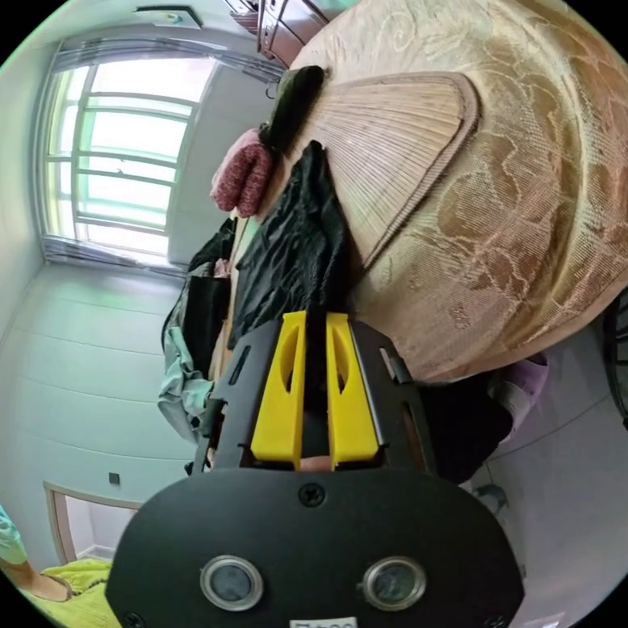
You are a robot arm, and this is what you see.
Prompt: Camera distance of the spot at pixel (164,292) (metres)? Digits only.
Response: 3.438

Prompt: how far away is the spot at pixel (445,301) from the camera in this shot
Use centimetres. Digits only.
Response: 20.5

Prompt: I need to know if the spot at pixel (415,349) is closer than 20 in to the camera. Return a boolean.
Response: true

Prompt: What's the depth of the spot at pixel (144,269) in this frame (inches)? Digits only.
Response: 128.6

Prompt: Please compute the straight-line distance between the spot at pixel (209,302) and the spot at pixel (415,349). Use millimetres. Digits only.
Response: 1278

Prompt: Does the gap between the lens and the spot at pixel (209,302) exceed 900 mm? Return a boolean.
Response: true

